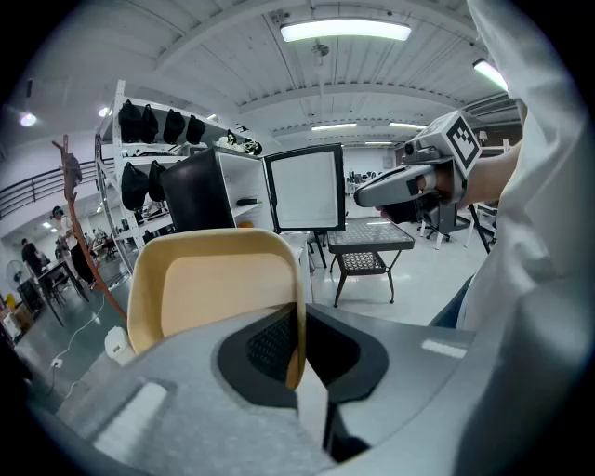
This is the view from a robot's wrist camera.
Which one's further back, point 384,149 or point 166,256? Point 384,149.
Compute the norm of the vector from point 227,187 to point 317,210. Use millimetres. 535 mm.
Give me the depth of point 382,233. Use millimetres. 973 mm.
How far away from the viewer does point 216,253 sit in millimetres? 132 mm.
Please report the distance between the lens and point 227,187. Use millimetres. 741 mm.
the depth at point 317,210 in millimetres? 750 mm.
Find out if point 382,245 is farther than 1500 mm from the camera No.
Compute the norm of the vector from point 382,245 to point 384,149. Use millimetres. 5208 mm.
